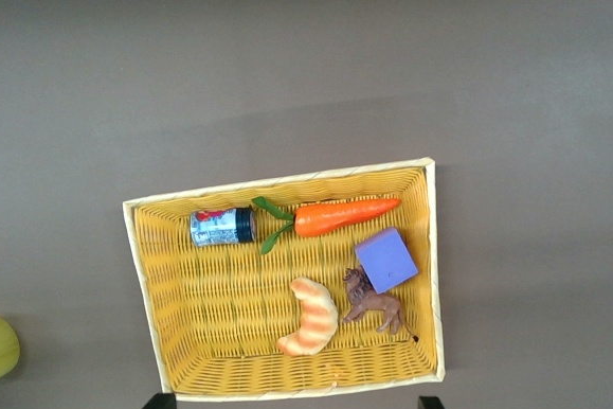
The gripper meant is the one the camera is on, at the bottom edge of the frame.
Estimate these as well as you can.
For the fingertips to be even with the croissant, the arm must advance thirty-nine centimetres.
